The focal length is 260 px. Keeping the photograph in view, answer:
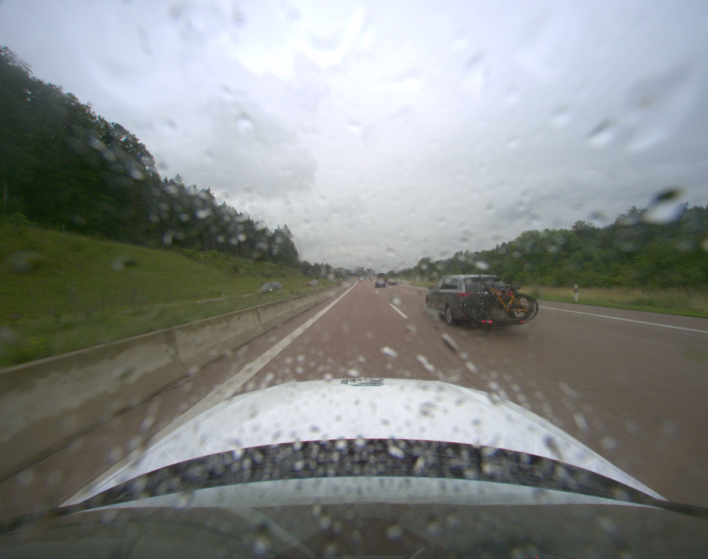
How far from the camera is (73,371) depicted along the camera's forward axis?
9.24 feet

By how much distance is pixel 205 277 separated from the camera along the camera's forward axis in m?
54.3

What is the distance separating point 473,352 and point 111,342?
5897mm

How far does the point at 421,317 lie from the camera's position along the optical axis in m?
10.6

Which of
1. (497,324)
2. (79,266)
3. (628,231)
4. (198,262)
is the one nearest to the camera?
(497,324)

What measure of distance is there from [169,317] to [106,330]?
3.62 ft

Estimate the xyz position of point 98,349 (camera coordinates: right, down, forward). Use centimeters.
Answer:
(-308, 83, 313)

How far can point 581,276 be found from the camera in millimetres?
32204

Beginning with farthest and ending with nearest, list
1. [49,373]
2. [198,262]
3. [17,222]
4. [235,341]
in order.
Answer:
1. [198,262]
2. [17,222]
3. [235,341]
4. [49,373]

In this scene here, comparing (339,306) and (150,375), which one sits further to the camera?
(339,306)

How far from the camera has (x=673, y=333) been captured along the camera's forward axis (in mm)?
6926

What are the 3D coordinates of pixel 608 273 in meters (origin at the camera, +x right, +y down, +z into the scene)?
(27.78, -0.45, 29.45)

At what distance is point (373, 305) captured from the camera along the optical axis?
1533 cm

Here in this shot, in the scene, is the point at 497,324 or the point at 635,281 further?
the point at 635,281

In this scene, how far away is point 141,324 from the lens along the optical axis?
3.94m

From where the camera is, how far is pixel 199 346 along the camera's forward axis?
16.1ft

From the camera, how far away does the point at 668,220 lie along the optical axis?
6656cm

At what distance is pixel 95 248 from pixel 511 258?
70070mm

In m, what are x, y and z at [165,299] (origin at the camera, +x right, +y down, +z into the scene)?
(-25.03, 2.75, 34.27)

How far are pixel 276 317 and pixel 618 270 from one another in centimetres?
3707

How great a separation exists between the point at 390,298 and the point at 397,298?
598 millimetres

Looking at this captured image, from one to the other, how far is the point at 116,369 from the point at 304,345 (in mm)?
3504

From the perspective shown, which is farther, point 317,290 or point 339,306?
point 317,290
